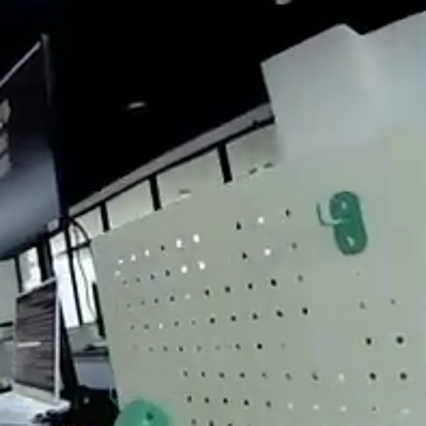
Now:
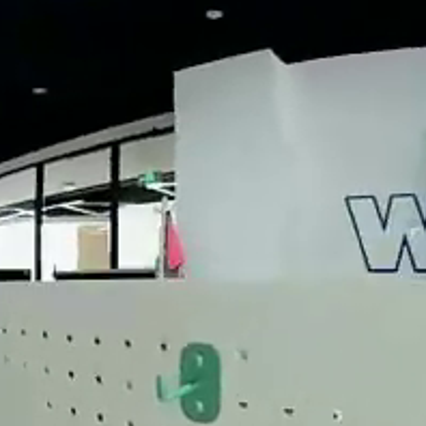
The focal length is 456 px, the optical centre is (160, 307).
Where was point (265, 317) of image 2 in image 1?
[381, 158]
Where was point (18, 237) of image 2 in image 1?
hidden
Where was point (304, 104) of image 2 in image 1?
[386, 70]
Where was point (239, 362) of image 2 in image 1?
[374, 199]
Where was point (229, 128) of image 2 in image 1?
[324, 106]
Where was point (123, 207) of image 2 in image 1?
hidden
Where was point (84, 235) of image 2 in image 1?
hidden
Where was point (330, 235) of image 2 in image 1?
out of view
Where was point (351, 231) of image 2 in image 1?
out of view
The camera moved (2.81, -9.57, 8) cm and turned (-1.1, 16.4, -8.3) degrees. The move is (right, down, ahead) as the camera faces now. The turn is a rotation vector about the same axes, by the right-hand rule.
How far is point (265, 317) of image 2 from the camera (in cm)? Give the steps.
Same point in image 1: (381, 158)
Lens distortion: too large to triangulate
Depth ≈ 22.6 cm
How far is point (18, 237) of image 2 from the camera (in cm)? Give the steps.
Same point in image 1: hidden, so can't triangulate
Depth ≈ 470.0 cm
